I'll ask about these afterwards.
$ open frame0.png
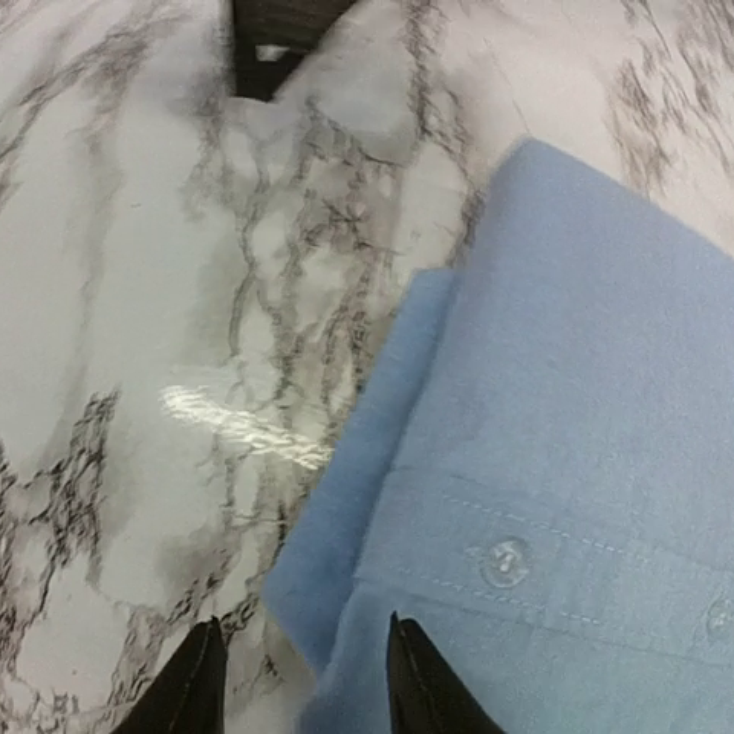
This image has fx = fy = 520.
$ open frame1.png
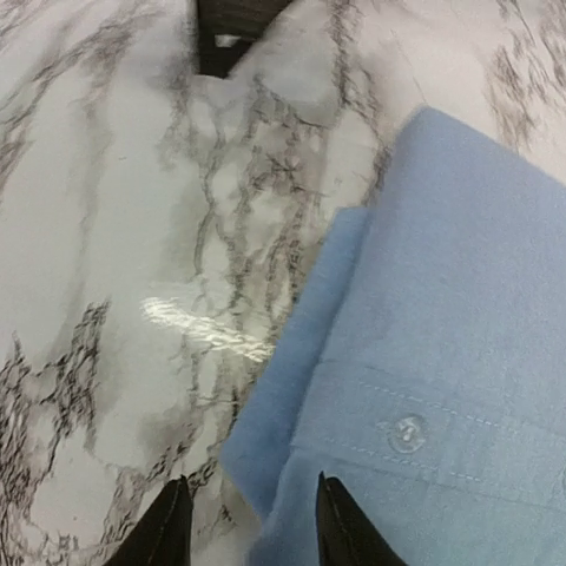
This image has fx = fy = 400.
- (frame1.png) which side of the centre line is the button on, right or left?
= right
